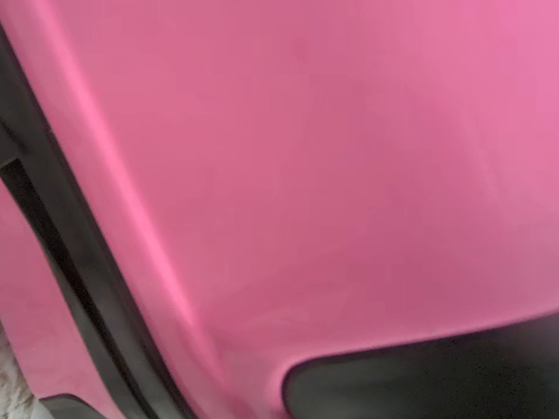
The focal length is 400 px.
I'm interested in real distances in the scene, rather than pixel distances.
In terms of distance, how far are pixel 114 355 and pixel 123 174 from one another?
50 millimetres

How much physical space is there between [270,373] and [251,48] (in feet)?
0.215

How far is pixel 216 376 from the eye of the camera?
96 mm

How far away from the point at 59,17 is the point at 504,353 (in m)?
0.103

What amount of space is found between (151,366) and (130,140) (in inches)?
2.13

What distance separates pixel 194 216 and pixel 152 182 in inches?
0.48

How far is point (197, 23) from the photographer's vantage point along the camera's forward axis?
0.072 m

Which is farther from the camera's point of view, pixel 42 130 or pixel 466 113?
pixel 42 130

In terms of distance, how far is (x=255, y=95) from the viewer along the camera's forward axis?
0.071m

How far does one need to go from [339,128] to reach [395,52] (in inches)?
0.49

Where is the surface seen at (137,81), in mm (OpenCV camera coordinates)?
(-30, -25, 79)

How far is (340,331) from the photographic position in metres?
0.082

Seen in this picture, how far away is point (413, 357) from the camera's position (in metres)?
0.078

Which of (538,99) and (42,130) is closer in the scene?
(538,99)

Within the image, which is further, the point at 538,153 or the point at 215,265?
the point at 215,265

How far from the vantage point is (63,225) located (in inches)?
3.66

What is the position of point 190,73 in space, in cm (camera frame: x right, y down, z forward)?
(-1.7, -2.4, 7.5)

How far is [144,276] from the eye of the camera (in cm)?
9.1

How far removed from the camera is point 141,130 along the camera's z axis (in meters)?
0.082

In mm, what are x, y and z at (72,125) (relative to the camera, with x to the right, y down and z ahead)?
(-48, -18, 85)

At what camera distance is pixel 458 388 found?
0.249 ft
